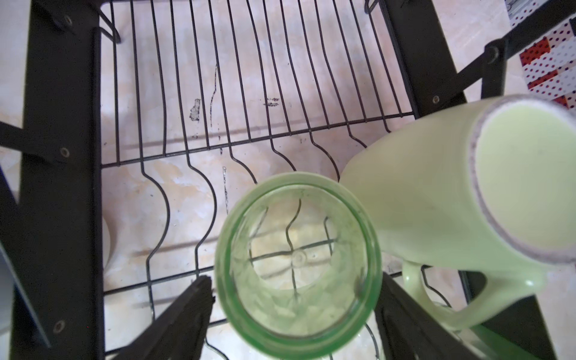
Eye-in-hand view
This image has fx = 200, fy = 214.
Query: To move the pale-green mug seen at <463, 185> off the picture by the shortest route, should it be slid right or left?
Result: Right
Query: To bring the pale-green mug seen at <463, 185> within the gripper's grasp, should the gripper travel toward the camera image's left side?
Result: No
